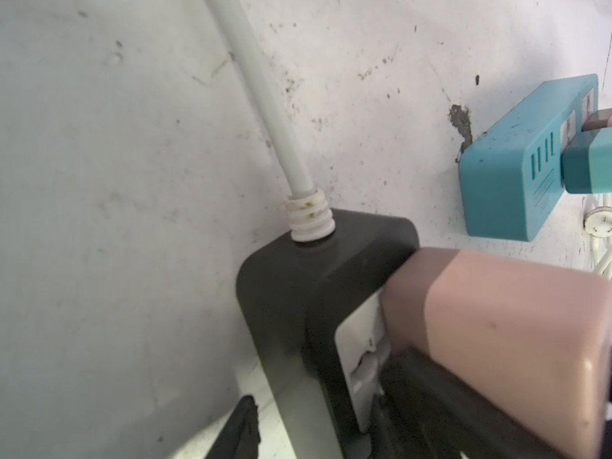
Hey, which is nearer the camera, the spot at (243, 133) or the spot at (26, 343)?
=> the spot at (26, 343)
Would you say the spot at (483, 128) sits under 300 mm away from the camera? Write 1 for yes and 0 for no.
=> 1
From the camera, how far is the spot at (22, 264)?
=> 69 mm
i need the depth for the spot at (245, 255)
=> 100 mm
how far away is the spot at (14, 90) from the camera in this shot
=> 65 mm
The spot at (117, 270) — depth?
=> 80 mm
